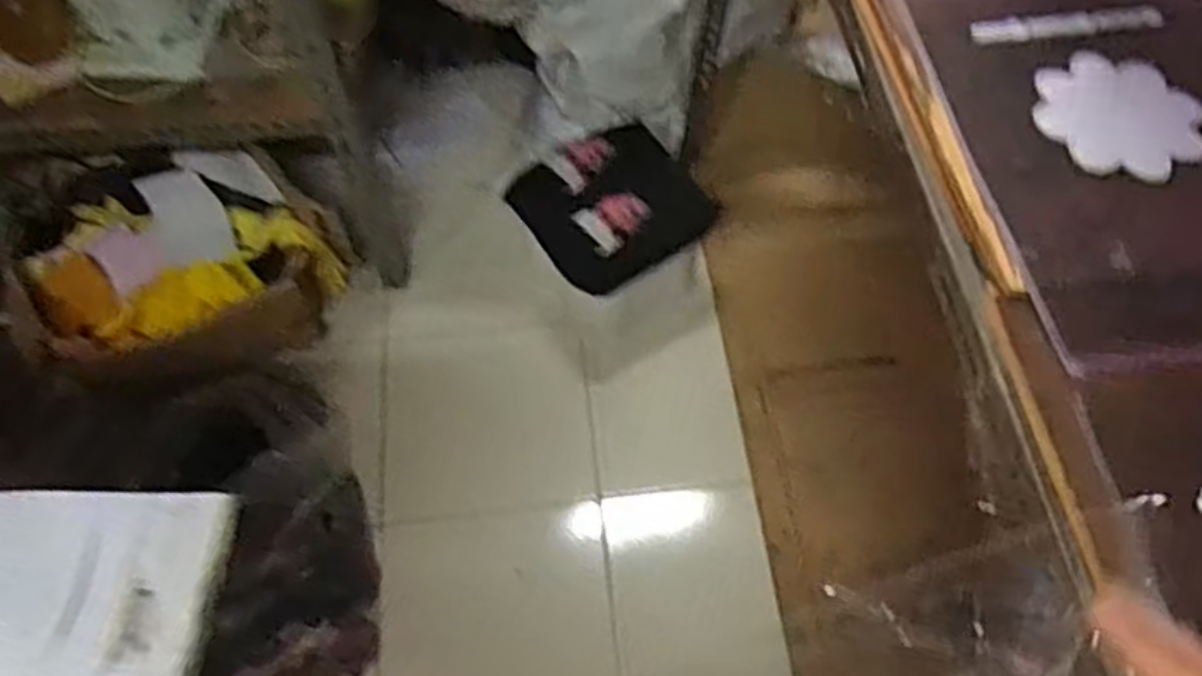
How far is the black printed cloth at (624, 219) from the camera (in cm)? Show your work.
Edges: (552, 264), (682, 164)
Physical size ~ 23.9 cm
Size in pixels = sqrt((682 - 552)**2 + (264 - 164)**2) = 164 px
Focal length ~ 950 px
Depth = focal length * physical size / size in pixels = 950 * 23.9 / 164 = 138.4 cm
